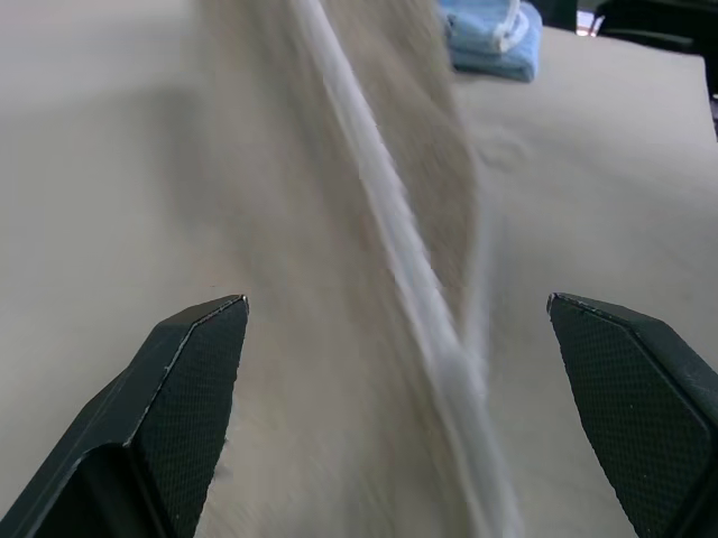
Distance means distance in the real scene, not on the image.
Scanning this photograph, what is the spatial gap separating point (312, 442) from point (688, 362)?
3.63 inches

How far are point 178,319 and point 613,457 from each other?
8.2 centimetres

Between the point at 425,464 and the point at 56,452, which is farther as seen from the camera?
the point at 425,464

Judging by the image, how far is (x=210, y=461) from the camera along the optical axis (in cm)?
7.8

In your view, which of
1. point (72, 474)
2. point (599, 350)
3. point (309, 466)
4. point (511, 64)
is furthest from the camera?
point (511, 64)

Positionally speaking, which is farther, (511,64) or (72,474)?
(511,64)

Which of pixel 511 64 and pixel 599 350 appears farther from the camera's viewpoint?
pixel 511 64

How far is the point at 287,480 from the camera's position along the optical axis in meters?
0.119

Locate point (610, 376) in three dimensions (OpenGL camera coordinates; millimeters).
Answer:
(45, -19, -78)

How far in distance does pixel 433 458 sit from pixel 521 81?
390mm

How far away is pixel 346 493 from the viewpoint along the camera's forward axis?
0.386ft

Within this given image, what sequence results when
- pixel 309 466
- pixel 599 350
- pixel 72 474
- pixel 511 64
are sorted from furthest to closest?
pixel 511 64 → pixel 309 466 → pixel 599 350 → pixel 72 474

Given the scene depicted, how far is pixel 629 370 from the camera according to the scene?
0.073 m

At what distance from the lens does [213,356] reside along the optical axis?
82mm

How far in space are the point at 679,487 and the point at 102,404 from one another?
8.3 cm

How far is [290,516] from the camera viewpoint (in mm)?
114

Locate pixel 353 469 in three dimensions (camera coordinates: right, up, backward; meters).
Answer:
(-0.002, -0.055, -0.121)

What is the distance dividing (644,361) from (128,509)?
0.080 meters

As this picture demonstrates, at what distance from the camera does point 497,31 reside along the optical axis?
1.319ft

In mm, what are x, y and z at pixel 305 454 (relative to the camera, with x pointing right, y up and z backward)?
(-15, -52, -122)

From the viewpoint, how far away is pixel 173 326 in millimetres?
76

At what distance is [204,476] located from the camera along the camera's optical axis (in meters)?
0.076
